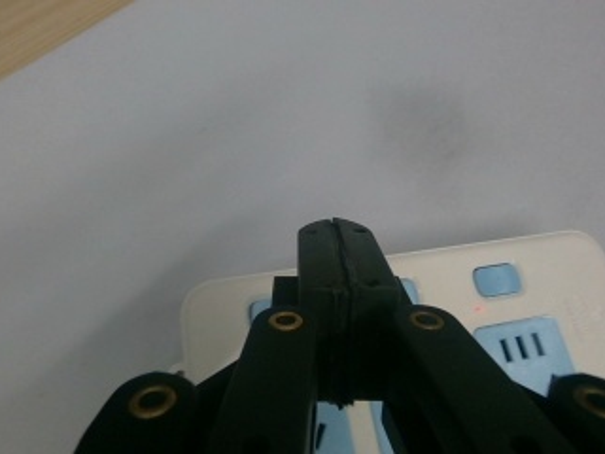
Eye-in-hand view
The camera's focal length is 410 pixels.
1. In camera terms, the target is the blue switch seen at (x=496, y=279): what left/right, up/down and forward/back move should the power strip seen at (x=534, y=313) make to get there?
0.013 m to the left, 0.012 m up, 0.003 m forward
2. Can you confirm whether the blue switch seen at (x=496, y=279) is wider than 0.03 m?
no
